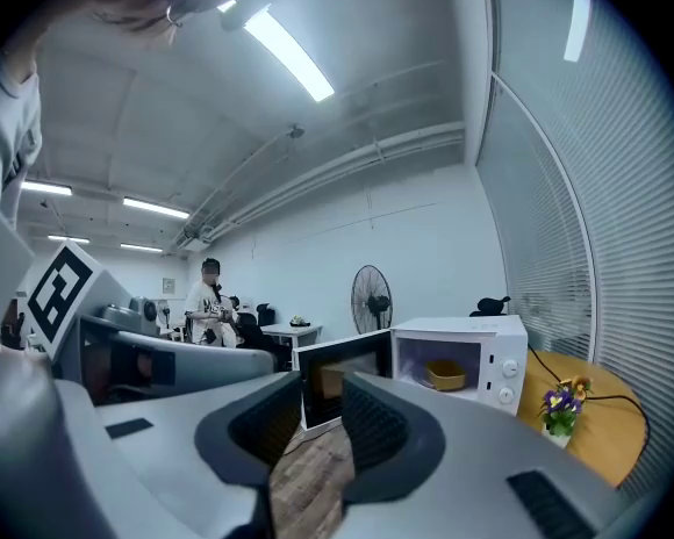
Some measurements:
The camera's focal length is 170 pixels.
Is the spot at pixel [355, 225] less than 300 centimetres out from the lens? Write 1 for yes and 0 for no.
1
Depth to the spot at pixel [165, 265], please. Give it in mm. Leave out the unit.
4176
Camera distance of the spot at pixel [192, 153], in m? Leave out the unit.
1.949
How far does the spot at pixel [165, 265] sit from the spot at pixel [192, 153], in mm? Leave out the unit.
4270
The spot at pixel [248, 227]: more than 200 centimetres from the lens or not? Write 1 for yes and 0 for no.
1
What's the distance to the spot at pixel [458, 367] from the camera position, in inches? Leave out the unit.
20.5
